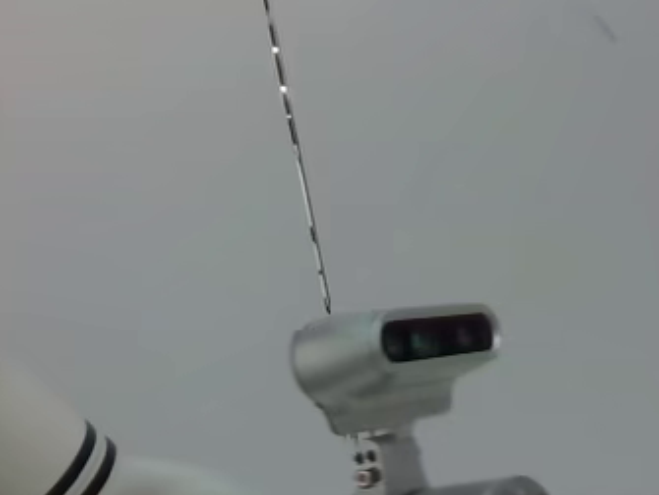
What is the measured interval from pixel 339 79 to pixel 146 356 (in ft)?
0.82

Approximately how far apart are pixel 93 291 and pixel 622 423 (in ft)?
1.35

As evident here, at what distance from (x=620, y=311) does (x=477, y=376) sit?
12.4cm

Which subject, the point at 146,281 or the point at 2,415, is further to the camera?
the point at 146,281

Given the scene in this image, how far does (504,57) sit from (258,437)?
1.124 feet

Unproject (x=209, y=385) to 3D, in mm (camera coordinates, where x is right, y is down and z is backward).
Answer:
(-88, 102, -882)

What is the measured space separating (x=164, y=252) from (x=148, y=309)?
0.142 feet

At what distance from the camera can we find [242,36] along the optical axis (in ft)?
2.95

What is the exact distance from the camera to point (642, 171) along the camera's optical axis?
36.01 inches

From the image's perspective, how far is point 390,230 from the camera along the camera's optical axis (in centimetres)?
89.8

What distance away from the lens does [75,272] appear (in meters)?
0.88

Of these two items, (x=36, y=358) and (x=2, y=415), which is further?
(x=36, y=358)

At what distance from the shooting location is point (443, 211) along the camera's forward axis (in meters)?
0.90

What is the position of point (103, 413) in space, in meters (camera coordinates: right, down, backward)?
(-0.164, 0.121, -0.875)

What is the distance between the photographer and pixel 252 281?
0.89 m

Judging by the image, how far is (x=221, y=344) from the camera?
0.88 meters

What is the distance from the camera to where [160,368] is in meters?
0.88

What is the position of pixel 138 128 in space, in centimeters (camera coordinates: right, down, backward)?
(-13.9, -8.7, -88.8)

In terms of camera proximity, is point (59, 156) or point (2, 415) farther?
point (59, 156)

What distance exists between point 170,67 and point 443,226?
0.23 metres

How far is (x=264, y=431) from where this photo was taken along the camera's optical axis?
88.3 cm
